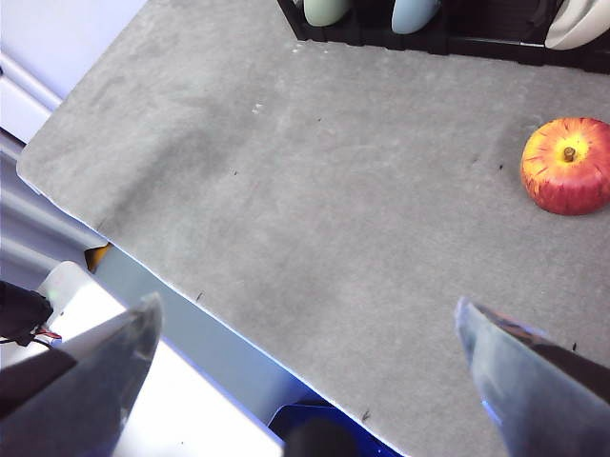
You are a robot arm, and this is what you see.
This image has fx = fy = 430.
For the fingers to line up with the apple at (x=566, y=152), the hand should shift 184 mm right.
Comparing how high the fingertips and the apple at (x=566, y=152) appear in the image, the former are lower.
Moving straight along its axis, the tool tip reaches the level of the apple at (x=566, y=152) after 194 mm.
